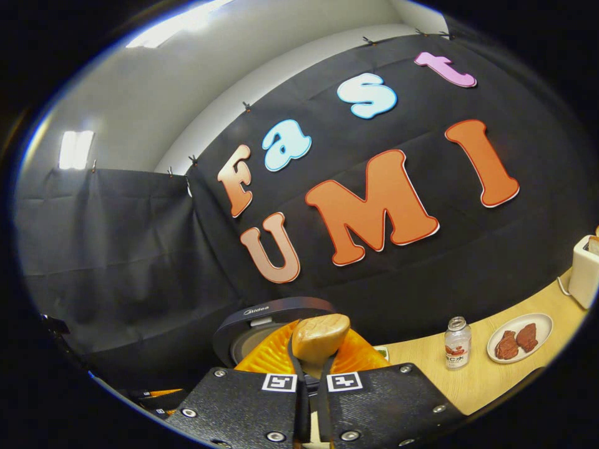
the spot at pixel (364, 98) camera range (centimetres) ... 53.0
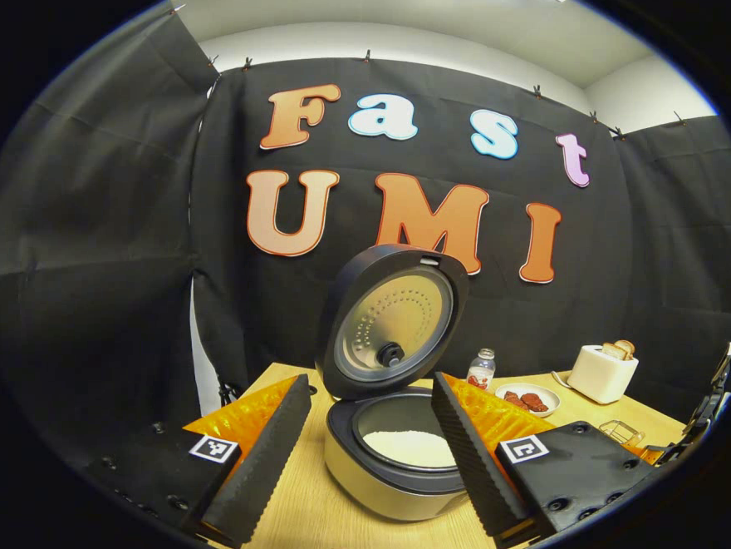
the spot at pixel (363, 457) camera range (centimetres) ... 21.9
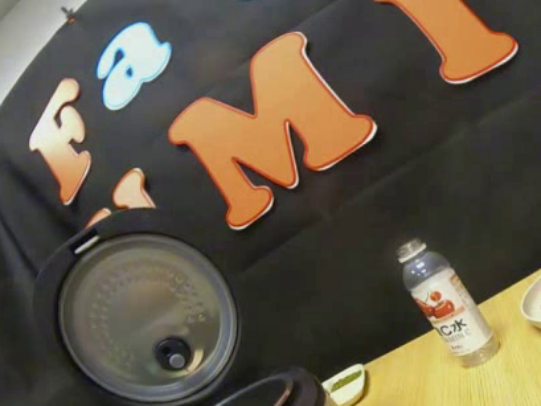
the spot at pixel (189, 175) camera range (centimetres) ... 87.6
